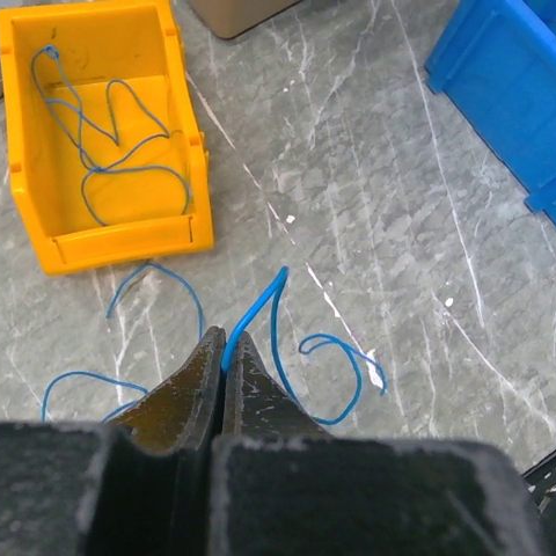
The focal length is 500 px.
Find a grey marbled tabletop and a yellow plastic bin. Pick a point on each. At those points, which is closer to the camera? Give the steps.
Grey marbled tabletop: at (411, 232), depth ≈ 41.1 cm
Yellow plastic bin: at (26, 197), depth ≈ 30.9 cm
Comparison: 30.9 < 41.1
Closer to the camera: yellow plastic bin
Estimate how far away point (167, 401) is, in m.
0.090
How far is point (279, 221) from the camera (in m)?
0.402
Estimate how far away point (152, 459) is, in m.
0.042
